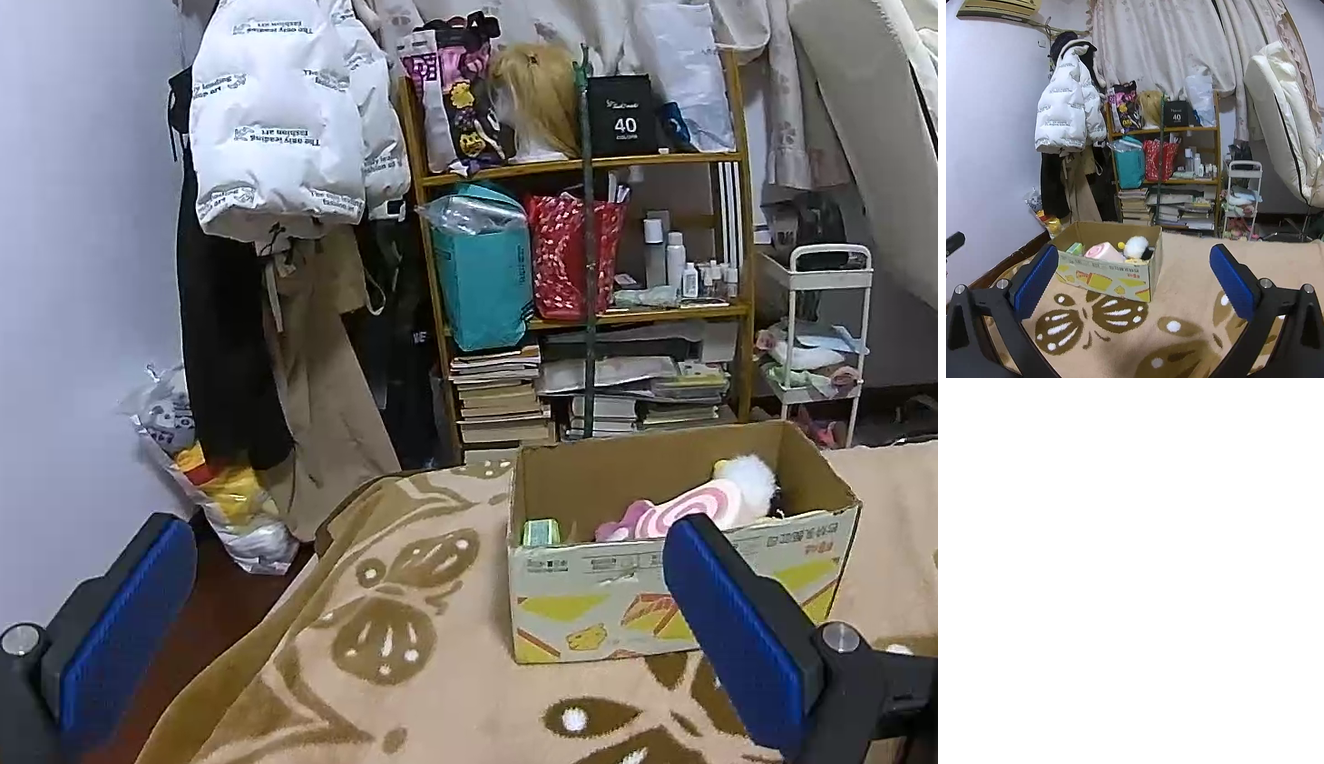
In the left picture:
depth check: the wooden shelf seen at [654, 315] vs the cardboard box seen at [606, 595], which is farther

the wooden shelf

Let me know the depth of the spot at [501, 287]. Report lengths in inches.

43.2 inches

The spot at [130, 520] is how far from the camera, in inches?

39.9 inches

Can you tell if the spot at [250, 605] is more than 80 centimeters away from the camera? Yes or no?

yes

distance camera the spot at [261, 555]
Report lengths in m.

1.142 meters

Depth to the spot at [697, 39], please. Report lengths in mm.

929 millimeters

